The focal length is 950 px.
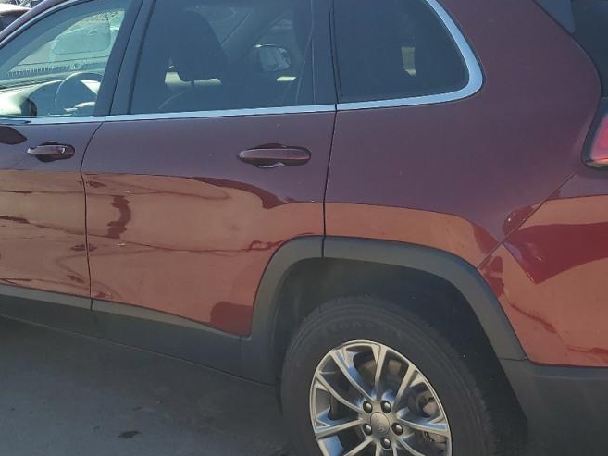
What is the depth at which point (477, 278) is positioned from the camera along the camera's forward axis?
258 centimetres

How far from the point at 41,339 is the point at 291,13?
2.66 meters

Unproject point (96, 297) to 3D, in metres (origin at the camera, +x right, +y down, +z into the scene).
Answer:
(-0.80, 0.27, 3.74)

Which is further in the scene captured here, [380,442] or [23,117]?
[23,117]

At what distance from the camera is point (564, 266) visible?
2432 mm

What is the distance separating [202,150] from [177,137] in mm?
153

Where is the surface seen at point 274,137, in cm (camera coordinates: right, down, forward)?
(-9, -29, 303)

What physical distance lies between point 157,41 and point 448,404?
1.76 m

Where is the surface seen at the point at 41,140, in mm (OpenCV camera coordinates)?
(-1035, -348, 3821)

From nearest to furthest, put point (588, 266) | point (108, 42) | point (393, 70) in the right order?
1. point (588, 266)
2. point (393, 70)
3. point (108, 42)

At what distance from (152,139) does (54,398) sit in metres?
1.53

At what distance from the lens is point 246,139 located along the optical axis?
10.2ft

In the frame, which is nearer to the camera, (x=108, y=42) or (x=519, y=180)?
(x=519, y=180)

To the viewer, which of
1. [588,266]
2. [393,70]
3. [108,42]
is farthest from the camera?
[108,42]

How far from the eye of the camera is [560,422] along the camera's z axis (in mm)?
2559

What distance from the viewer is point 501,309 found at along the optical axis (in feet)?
8.40

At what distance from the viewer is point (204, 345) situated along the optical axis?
341 centimetres

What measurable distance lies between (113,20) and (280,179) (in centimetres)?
126

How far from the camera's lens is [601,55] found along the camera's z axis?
2.48 m

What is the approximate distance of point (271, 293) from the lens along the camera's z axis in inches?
122

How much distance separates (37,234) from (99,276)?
0.40m

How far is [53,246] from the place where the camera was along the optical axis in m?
3.86

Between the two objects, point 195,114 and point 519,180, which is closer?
point 519,180
